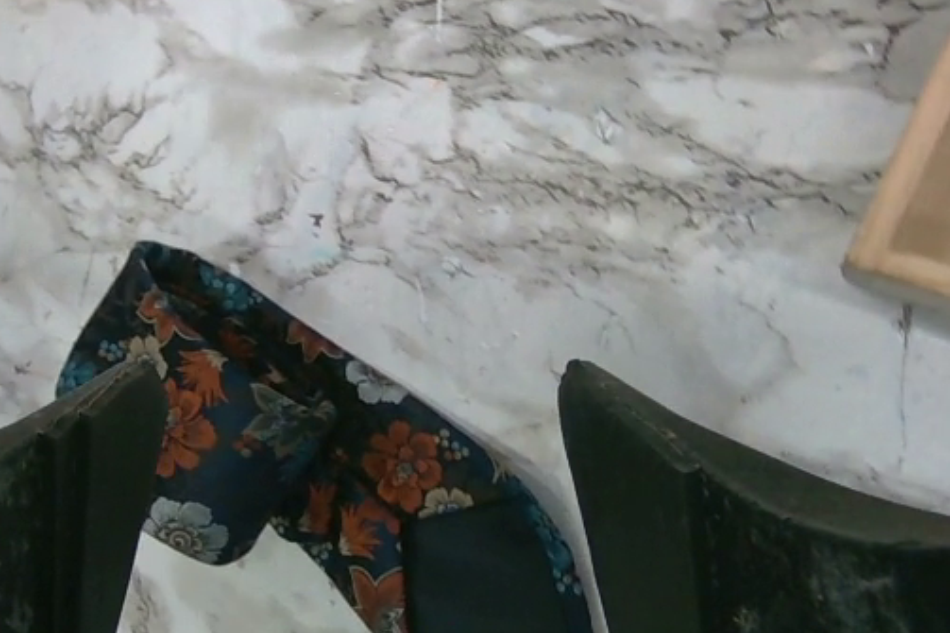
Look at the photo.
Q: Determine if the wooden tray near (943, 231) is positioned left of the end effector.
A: no
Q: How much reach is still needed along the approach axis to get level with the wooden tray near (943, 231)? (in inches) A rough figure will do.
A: about 2 inches
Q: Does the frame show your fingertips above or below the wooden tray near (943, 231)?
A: below
